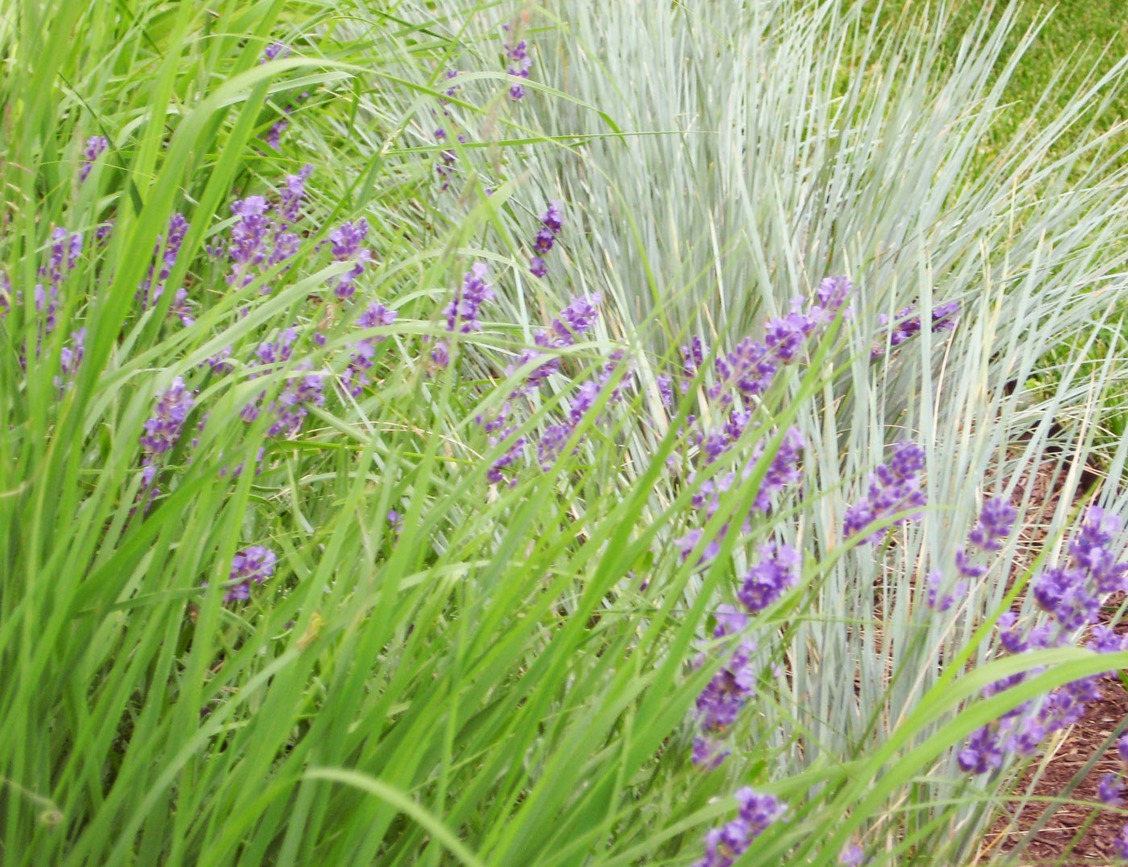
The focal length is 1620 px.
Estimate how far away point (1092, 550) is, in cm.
65.4
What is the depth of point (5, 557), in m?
0.657
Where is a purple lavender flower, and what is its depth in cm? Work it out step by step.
Pixel: (889, 493)
Edge pixels: (848, 537), (922, 449)
Size in the image = √((922 − 848)² + (537 − 449)²) = 115 px
Real size ≈ 4.7 cm
Depth = focal length × real size / size in the image = 1620 × 4.7 / 115 = 66.2 cm
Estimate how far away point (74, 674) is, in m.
0.649
